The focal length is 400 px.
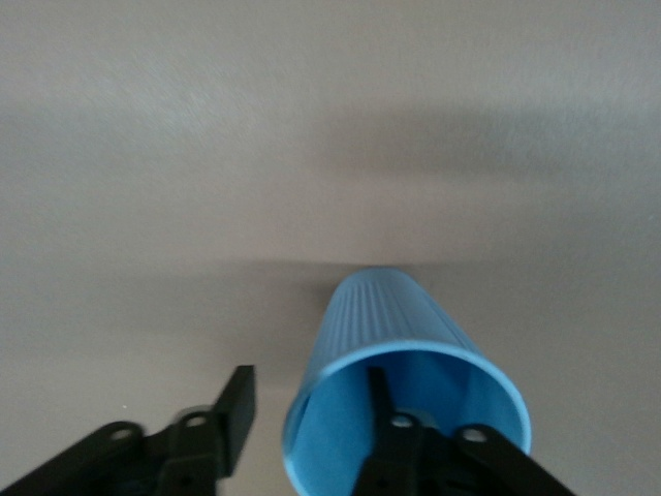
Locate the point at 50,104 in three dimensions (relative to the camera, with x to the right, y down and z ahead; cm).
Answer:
(-14.0, -7.3, 19.6)

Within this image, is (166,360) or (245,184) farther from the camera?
(166,360)

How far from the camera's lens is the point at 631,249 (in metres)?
0.214

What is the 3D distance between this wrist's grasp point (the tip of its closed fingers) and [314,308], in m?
0.070

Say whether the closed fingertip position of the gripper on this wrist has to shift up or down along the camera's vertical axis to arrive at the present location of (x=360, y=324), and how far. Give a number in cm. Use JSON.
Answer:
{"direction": "up", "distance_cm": 3.8}

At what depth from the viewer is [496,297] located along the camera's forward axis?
22.4 cm

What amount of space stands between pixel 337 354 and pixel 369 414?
0.084m

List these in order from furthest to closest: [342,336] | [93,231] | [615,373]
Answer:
1. [615,373]
2. [93,231]
3. [342,336]

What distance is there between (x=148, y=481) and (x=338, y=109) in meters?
0.166

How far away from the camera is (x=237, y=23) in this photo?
184mm

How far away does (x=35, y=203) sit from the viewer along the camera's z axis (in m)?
0.212

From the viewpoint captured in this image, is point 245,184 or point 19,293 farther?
point 19,293

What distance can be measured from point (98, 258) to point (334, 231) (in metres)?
0.132

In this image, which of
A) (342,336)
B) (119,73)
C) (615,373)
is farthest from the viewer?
(615,373)

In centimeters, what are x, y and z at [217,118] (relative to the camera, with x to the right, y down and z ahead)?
(-5.7, -6.6, 19.7)

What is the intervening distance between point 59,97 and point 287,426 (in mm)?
191

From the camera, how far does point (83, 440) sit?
0.106 m

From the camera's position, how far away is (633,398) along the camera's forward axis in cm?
24.2

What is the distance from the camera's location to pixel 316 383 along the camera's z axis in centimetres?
12.0

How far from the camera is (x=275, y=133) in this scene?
19.9 centimetres

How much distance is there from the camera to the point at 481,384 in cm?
15.6

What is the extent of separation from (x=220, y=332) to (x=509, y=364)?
0.172 meters

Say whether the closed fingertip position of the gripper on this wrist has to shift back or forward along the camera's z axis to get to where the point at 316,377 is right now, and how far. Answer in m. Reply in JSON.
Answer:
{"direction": "back", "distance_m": 0.045}

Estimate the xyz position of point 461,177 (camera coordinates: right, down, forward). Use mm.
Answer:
(65, -38, 204)

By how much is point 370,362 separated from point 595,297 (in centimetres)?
13.1

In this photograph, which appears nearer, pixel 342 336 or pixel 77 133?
pixel 342 336

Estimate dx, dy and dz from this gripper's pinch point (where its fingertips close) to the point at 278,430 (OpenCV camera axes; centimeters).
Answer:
(-2.5, 5.1, 9.0)
